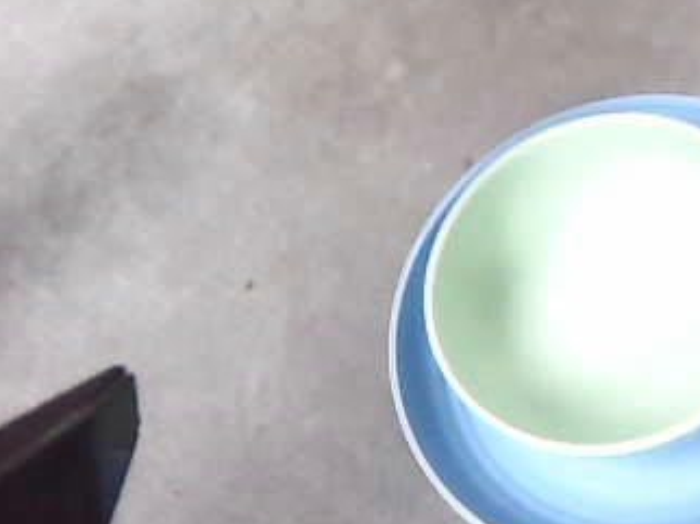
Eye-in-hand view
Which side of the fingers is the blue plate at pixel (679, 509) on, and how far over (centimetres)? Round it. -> Right 7 cm.
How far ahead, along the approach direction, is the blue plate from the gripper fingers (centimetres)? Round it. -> 18 cm.
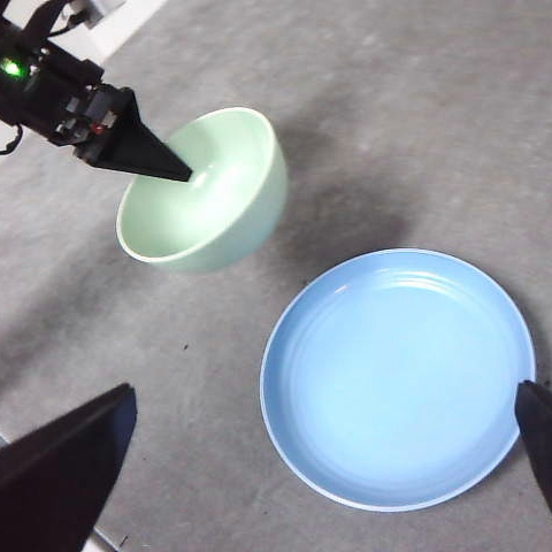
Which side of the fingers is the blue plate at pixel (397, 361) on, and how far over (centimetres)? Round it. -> Right 5 cm.
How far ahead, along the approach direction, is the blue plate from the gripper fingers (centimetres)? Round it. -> 24 cm.
